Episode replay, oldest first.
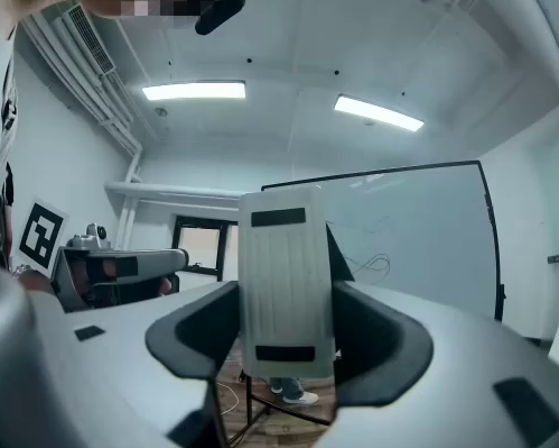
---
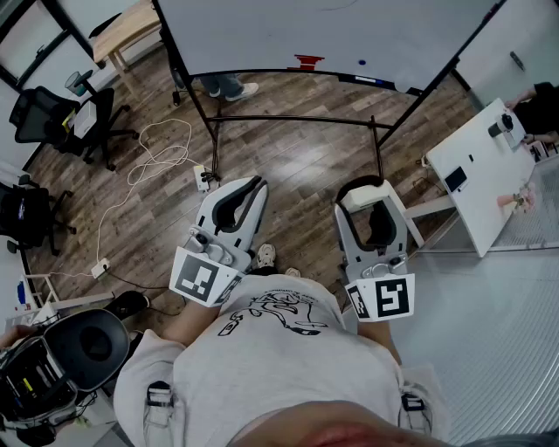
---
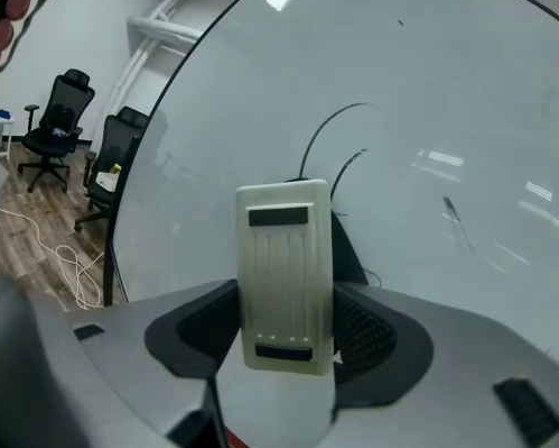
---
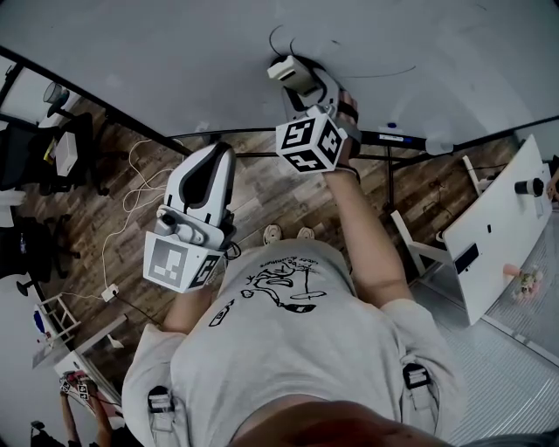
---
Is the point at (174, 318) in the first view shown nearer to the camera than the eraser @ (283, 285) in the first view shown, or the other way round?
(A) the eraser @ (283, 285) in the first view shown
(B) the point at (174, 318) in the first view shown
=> B
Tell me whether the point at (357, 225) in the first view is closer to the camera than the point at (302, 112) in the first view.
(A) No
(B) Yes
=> B
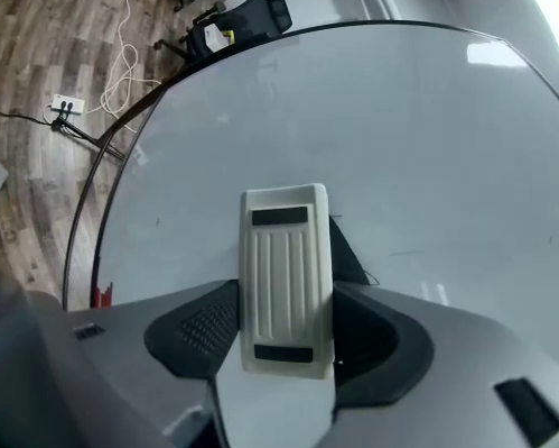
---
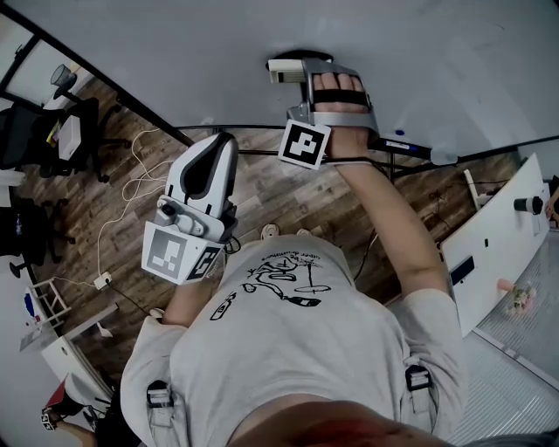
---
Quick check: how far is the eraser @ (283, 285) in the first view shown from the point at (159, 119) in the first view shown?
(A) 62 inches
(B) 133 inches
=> B
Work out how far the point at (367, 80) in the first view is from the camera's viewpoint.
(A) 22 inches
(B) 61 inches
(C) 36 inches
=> B
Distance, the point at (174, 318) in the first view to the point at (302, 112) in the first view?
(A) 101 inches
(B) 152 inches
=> A
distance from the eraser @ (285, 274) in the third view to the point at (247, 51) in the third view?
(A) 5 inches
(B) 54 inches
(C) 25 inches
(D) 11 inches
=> D
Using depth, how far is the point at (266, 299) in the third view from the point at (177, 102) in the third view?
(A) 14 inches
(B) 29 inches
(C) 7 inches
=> A
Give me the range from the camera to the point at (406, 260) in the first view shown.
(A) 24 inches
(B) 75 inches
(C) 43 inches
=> A
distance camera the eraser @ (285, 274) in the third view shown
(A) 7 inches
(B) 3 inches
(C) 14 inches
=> B
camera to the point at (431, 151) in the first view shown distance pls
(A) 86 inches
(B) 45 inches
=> A
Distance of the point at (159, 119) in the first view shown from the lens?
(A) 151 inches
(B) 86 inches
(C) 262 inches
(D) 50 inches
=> B
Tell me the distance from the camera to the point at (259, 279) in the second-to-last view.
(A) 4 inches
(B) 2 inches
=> A
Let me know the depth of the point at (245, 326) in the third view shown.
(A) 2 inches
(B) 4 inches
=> B
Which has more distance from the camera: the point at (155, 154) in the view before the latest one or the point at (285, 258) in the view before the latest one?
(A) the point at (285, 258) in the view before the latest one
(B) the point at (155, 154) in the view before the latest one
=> B
